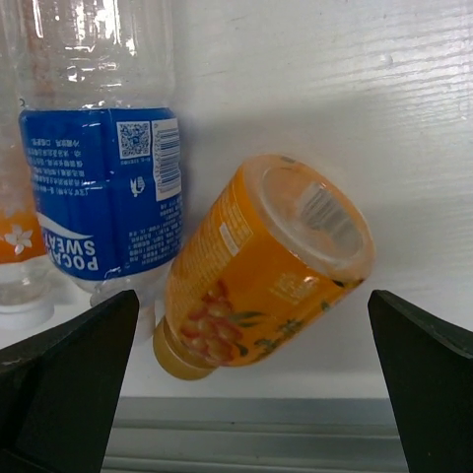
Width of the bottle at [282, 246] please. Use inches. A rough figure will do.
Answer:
2 in
